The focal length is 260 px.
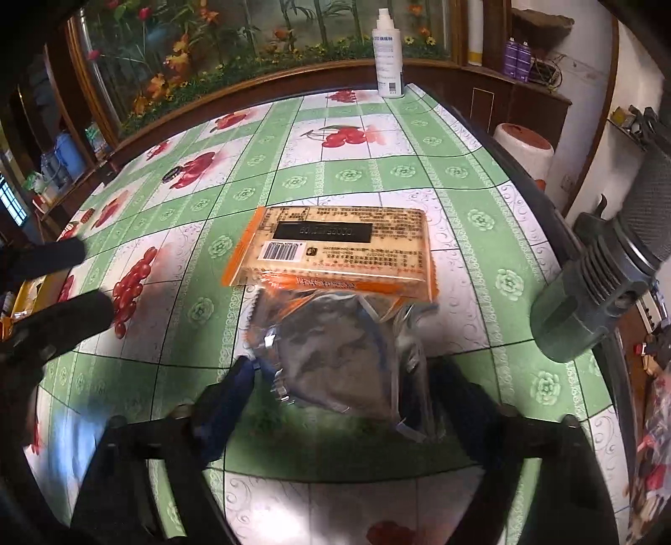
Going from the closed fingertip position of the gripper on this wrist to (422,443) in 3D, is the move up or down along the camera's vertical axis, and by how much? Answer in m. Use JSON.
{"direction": "down", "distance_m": 0.034}

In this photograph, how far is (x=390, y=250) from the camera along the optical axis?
0.136 meters

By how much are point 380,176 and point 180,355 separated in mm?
207

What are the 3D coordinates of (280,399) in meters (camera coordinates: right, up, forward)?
(-0.031, -0.055, 0.118)

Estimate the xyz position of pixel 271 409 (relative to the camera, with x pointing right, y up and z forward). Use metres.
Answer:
(-0.035, -0.060, 0.116)

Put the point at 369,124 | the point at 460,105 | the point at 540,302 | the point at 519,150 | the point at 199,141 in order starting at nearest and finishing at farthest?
1. the point at 540,302
2. the point at 369,124
3. the point at 199,141
4. the point at 519,150
5. the point at 460,105

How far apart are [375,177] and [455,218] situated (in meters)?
0.079

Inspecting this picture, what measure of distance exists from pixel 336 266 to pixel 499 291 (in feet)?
0.323

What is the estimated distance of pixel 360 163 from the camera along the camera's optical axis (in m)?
0.223

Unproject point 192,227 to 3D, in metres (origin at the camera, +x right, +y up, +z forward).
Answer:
(-0.138, 0.056, 0.205)

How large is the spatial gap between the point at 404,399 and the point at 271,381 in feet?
0.215

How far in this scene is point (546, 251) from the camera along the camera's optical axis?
5.60 inches

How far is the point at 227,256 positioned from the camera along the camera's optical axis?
6.99 inches

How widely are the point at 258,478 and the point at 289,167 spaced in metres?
0.254

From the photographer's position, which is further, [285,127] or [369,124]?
[285,127]

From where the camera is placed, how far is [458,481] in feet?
0.279

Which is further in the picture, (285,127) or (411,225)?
(285,127)

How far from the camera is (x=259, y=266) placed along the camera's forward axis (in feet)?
0.465

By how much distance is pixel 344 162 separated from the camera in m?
0.228

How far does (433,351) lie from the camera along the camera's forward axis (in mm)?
122

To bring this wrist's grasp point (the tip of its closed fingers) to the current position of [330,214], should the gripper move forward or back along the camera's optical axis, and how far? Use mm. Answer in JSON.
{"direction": "forward", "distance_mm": 28}

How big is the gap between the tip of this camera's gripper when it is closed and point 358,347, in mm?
29

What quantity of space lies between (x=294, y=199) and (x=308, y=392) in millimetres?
157

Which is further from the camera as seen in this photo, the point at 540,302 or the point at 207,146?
the point at 207,146

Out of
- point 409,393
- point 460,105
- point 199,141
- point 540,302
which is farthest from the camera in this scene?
point 460,105

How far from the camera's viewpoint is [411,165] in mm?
214

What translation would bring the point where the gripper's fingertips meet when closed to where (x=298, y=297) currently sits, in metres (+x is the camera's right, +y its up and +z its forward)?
(-0.023, 0.032, 0.000)
